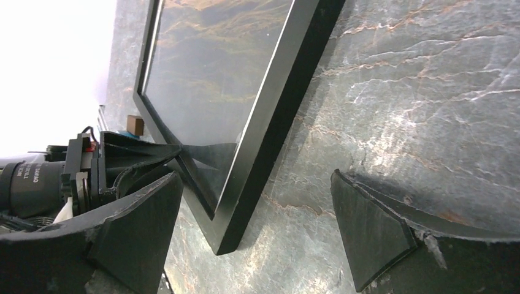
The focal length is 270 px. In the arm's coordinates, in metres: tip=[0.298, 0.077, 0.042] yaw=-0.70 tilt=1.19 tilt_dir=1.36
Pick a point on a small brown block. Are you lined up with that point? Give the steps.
Small brown block: pixel (134, 120)
Where the gripper would land if lowered straight down: (301, 176)
Error right in the image: about -0.368 m
Error up in the image: about 0.088 m
Image right, in the arm's axes = (cos(yaw), sin(yaw)) = (cos(-0.70), sin(-0.70)) = (0.765, -0.644)
Image up, in the arm's axes = (-sin(yaw), cos(yaw)) = (0.644, 0.765)
Move = error right * image right + error up * image up = -0.368 * (0.765, -0.644) + 0.088 * (0.644, 0.765) = (-0.225, 0.304) m
New position = tip + move = (0.298, 0.077) + (-0.225, 0.304) = (0.073, 0.381) m
Distance to move = sqrt((-0.225)^2 + 0.304^2) = 0.378 m
Lined up (within 0.02 m)? 0.378 >= 0.02, so no
